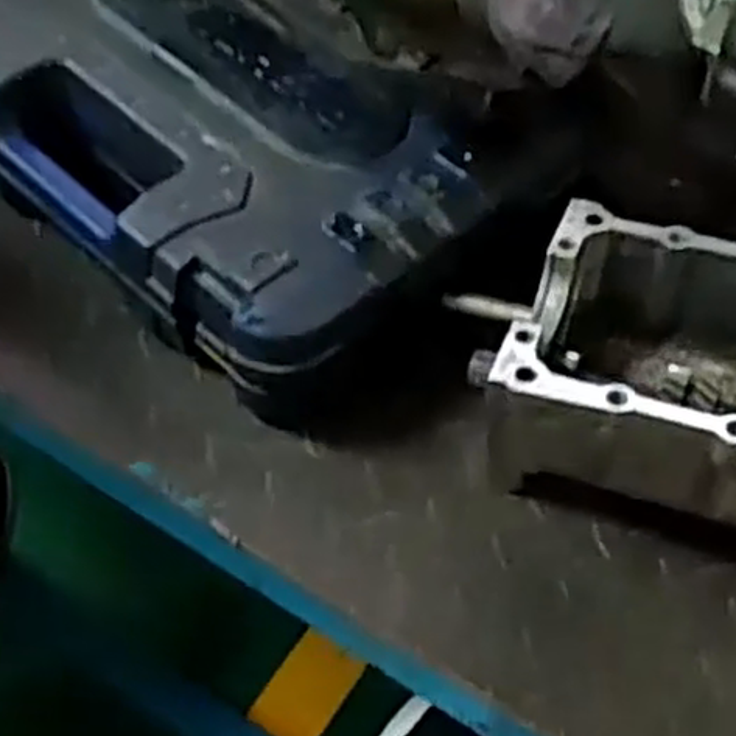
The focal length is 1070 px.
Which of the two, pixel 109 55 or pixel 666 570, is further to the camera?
pixel 109 55

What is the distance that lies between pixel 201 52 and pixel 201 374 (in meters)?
0.197

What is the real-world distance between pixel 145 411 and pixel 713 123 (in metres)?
0.419

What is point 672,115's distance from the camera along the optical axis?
73.6 cm

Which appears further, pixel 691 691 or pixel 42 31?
pixel 42 31

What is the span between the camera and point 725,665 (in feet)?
1.712

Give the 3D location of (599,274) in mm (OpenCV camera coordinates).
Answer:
(125, -49, 590)

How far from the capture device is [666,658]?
20.45 inches

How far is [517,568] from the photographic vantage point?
554 mm

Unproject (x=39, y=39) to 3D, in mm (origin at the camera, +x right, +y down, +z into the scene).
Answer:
(-194, -192, 646)

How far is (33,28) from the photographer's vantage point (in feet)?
2.141

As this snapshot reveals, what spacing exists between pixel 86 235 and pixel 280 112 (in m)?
0.133

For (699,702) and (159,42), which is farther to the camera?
(159,42)

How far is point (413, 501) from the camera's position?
57.4 centimetres

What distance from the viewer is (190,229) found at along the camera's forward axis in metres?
0.571

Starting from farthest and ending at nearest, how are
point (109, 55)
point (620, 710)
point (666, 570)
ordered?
point (109, 55)
point (666, 570)
point (620, 710)

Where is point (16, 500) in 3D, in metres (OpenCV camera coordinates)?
(-0.330, 0.124, 0.985)

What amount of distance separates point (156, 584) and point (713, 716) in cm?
68.3

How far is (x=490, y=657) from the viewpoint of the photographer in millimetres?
520

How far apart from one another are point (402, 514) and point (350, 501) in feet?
0.093

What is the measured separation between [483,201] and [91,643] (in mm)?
668

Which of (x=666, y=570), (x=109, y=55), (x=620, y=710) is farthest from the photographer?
(x=109, y=55)

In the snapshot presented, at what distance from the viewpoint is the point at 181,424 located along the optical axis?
1.943ft
